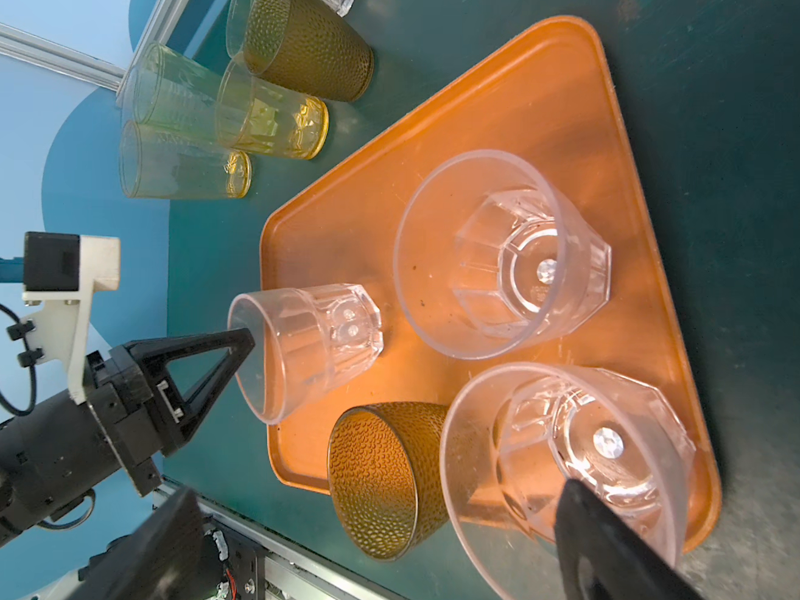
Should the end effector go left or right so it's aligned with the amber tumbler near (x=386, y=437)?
right

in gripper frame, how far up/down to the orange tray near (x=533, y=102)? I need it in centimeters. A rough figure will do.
up 6 cm

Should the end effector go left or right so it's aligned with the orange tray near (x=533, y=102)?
right

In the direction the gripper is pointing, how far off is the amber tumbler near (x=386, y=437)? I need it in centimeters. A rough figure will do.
10 cm

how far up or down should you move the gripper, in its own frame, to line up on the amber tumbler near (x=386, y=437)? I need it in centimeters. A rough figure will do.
down 9 cm

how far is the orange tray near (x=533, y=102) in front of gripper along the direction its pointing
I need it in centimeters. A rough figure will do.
21 cm

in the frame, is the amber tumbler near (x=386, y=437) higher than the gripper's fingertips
yes

